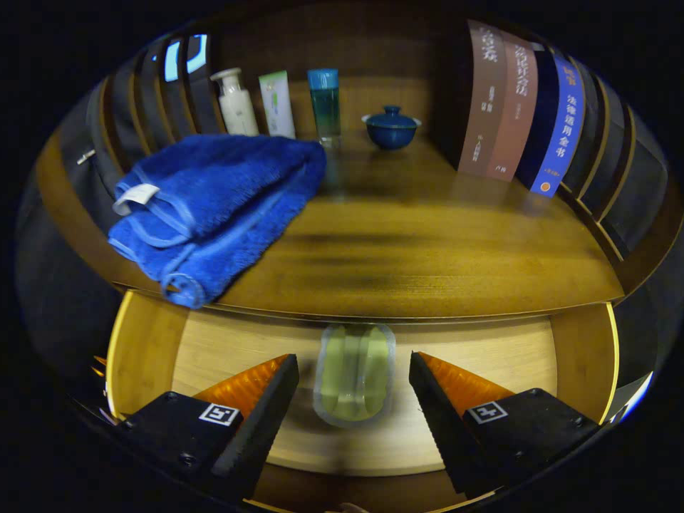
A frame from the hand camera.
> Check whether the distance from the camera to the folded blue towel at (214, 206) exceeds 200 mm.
no
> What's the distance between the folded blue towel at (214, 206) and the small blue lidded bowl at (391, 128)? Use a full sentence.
A string stretched from the folded blue towel at (214, 206) to the small blue lidded bowl at (391, 128) would measure 216 mm.
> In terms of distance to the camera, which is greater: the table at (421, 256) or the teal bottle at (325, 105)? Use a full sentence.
Comparing the teal bottle at (325, 105) and the table at (421, 256), the more distant object is the teal bottle.
